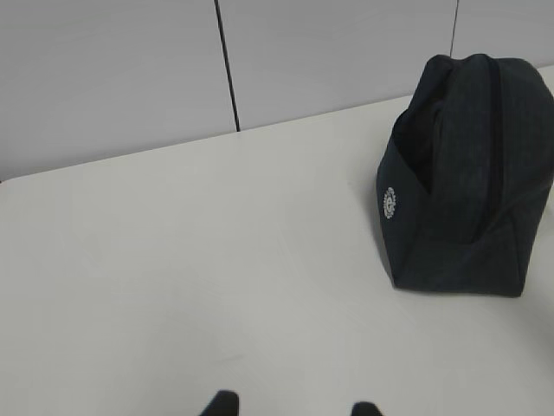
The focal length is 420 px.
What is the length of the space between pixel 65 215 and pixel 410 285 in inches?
17.40

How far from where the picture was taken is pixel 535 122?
352 millimetres

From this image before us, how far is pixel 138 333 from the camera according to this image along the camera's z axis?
1.366 feet

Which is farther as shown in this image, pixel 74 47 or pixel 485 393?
pixel 74 47

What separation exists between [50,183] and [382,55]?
0.55 meters

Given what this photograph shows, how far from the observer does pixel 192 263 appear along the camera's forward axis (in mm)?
481

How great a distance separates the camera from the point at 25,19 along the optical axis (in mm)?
531

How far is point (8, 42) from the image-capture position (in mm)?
543

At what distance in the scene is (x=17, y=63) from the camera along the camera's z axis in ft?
1.84

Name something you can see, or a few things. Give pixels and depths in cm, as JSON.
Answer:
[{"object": "lunch bag", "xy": [467, 173], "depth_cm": 35.7}, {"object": "small round white emblem", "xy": [389, 204], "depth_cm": 45.2}]

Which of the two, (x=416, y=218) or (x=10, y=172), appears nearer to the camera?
(x=416, y=218)

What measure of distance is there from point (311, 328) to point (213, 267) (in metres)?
0.13

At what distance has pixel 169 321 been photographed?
42.4 cm

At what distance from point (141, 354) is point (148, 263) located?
0.11 metres

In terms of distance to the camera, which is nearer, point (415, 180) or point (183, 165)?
point (415, 180)

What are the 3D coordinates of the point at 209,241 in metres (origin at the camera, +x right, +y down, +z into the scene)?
(-0.080, 0.056, 0.505)

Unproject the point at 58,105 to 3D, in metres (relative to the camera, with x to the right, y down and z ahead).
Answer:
(-0.309, -0.126, 0.608)

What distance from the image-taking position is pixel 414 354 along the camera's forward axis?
37.4cm
